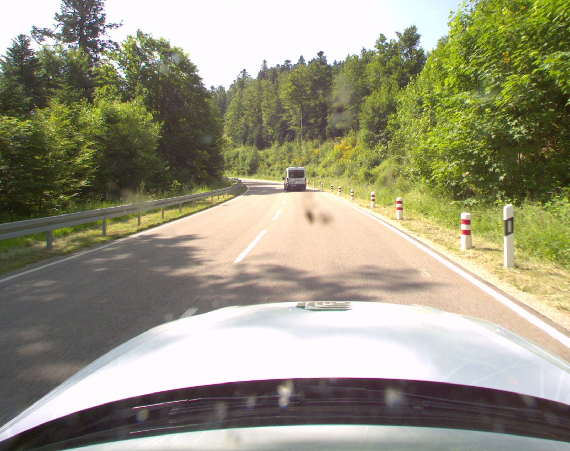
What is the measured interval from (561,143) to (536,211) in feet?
7.18

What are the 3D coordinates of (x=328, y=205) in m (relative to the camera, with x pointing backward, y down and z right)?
(-17.42, -1.04, 2.36)

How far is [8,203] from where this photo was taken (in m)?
13.0

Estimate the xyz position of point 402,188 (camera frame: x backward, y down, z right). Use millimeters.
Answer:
(-18770, -2113, 6955)

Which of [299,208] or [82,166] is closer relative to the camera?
[299,208]

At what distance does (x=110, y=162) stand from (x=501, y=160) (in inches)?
790

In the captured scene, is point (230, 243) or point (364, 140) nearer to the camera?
point (230, 243)

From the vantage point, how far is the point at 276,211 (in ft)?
50.6

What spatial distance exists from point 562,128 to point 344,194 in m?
19.3

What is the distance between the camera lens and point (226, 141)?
205 ft

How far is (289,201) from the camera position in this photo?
20.5m

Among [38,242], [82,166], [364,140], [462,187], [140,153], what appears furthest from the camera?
[364,140]

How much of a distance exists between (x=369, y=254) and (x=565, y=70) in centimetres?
505

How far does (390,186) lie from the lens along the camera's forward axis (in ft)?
68.0

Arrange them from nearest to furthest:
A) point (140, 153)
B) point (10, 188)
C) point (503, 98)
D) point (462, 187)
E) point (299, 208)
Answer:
point (503, 98)
point (462, 187)
point (10, 188)
point (299, 208)
point (140, 153)

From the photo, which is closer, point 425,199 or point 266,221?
point 266,221

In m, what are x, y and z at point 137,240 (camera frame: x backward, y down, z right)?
(-9.30, 0.32, -3.76)

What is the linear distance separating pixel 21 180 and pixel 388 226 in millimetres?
14677

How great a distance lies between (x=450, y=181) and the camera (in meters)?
10.0

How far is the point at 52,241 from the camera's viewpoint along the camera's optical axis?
1003 cm

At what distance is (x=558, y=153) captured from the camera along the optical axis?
7794mm

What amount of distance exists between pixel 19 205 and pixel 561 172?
18.4m

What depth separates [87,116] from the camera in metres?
20.4
